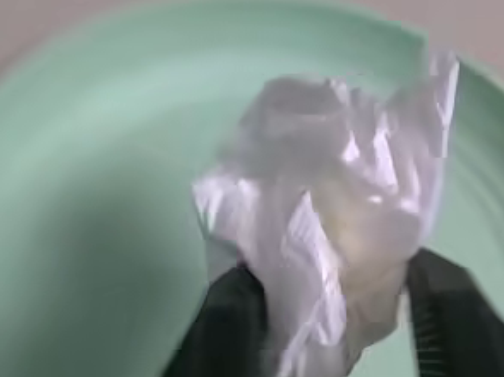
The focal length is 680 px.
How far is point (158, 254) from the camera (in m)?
0.198
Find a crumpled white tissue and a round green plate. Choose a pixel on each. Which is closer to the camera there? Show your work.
Crumpled white tissue: at (326, 215), depth ≈ 11.5 cm
Round green plate: at (36, 345), depth ≈ 17.5 cm
Compare the depths: 11.5 < 17.5
Closer: crumpled white tissue
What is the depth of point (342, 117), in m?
0.116
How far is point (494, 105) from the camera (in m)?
0.238
